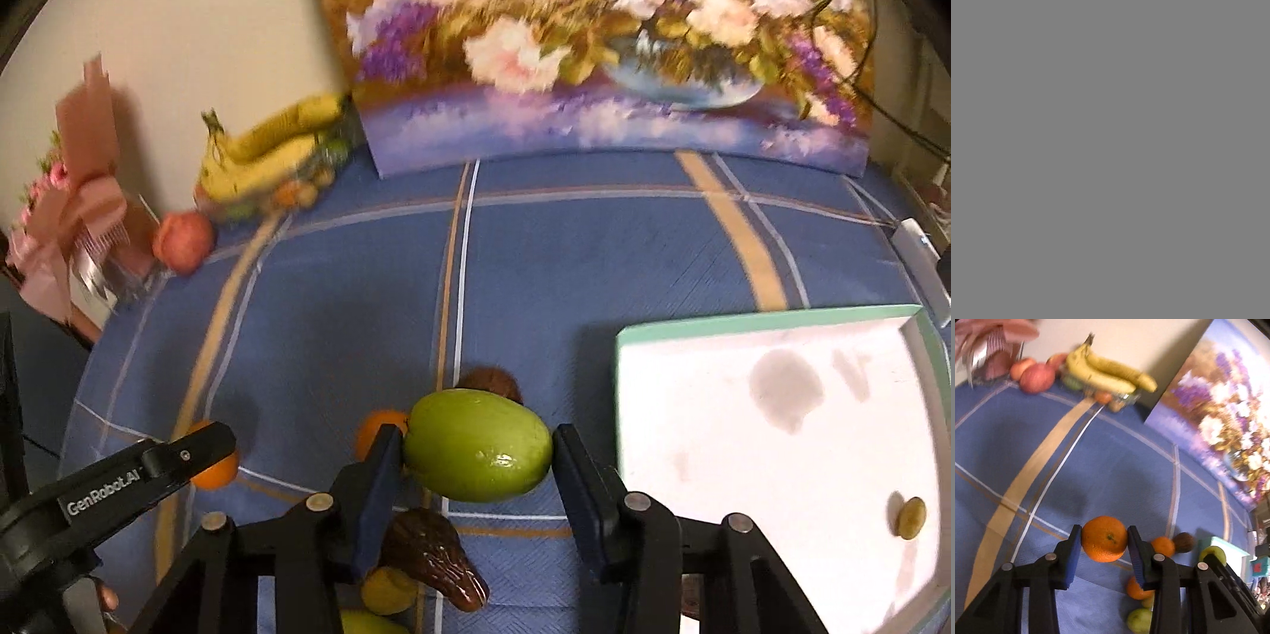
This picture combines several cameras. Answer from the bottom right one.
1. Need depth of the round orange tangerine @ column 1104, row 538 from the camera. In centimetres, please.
9.7 centimetres
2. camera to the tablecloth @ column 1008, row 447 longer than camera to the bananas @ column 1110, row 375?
no
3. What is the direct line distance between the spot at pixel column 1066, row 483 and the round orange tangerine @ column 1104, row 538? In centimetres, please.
10.9 centimetres
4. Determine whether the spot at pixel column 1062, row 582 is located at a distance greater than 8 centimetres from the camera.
no
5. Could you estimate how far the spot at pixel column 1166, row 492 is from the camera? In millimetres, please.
249 millimetres
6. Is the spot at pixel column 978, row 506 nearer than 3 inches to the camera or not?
no
